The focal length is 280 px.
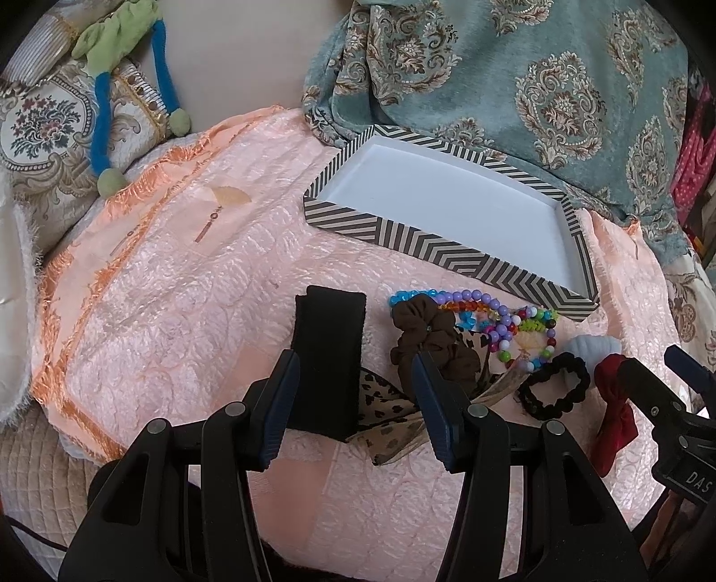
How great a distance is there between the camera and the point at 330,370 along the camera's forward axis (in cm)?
16.3

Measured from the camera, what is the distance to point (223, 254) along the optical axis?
8.29 inches

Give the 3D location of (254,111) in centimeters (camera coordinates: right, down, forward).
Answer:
(-21.9, -40.0, 48.2)

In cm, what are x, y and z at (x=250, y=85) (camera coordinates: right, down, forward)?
(-23.2, -46.4, 45.4)

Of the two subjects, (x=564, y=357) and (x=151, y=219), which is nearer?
(x=564, y=357)

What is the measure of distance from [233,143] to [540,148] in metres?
0.536

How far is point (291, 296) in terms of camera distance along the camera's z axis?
0.738ft

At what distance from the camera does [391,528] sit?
0.132m

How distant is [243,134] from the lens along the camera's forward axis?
400 millimetres

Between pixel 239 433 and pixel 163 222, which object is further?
pixel 163 222

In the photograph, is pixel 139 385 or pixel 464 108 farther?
pixel 464 108

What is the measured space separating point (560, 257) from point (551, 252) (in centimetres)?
1.7

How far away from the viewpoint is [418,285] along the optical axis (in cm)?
24.4

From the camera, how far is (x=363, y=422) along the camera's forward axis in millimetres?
163

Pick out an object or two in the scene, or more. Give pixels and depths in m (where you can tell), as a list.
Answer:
- brown scrunchie (430, 339): 0.173 m
- striped box (446, 256): 0.244 m
- leopard-print ribbon (388, 403): 0.166 m
- black band (329, 357)
- pink quilt (178, 314): 0.182 m
- beads (500, 323): 0.205 m

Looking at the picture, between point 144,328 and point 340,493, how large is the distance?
0.612ft

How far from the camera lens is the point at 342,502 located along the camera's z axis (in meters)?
0.141

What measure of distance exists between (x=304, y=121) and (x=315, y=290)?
0.383m
